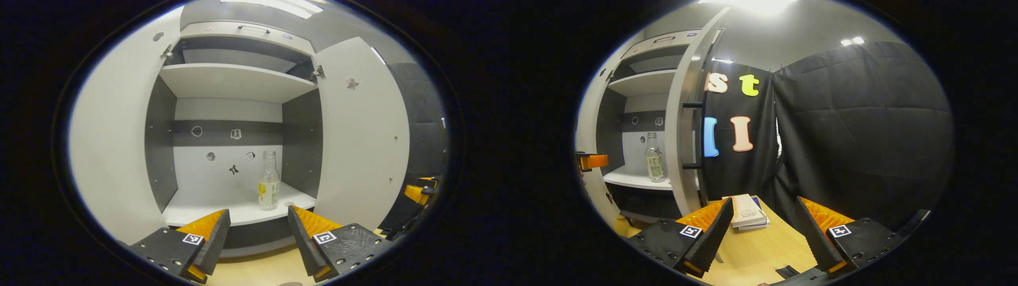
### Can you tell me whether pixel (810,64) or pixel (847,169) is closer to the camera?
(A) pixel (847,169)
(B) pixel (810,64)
(A)

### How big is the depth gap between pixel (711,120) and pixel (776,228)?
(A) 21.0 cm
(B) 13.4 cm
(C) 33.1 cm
(A)

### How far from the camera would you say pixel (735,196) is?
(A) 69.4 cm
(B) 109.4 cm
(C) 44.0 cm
(A)

